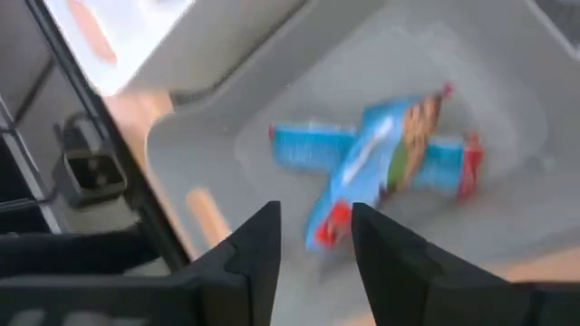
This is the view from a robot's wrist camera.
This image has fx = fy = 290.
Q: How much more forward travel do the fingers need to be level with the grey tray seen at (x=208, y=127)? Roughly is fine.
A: 10 centimeters
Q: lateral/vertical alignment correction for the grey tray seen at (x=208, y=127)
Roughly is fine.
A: Left by 7 centimeters, up by 1 centimeter
